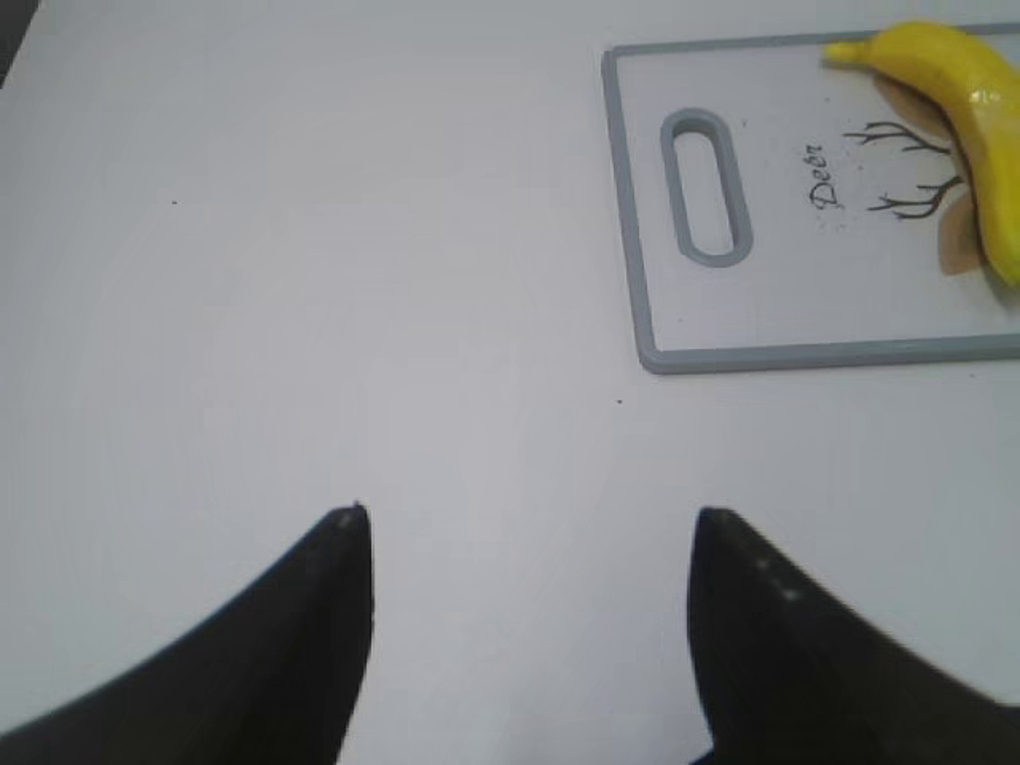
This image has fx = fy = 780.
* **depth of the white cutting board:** 0.404 m
